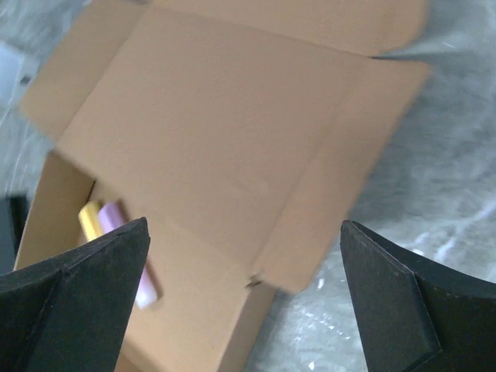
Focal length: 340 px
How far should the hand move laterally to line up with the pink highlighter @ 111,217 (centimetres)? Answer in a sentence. Measured left/right from the fingertips, the pink highlighter @ 111,217 sits 15.3 centimetres to the left.
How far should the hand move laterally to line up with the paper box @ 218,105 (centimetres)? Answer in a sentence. Measured left/right from the fingertips, the paper box @ 218,105 sits 2.8 centimetres to the left.
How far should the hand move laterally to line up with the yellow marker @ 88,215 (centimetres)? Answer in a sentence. Measured left/right from the fingertips, the yellow marker @ 88,215 sits 18.2 centimetres to the left.
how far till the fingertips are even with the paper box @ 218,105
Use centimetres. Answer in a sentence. The forward offset of the paper box @ 218,105 from the gripper's fingertips along the gripper's axis is 15.5 centimetres.
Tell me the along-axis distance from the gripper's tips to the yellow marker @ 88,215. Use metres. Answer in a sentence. Along where the gripper points, the separation between its tips and the yellow marker @ 88,215 is 0.130 metres.
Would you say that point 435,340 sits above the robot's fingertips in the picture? No.
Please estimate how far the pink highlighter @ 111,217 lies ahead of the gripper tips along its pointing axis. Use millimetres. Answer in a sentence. Along where the gripper points, the separation between its tips and the pink highlighter @ 111,217 is 124 millimetres.
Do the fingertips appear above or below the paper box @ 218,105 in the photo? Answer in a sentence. In the photo, the fingertips are below the paper box @ 218,105.
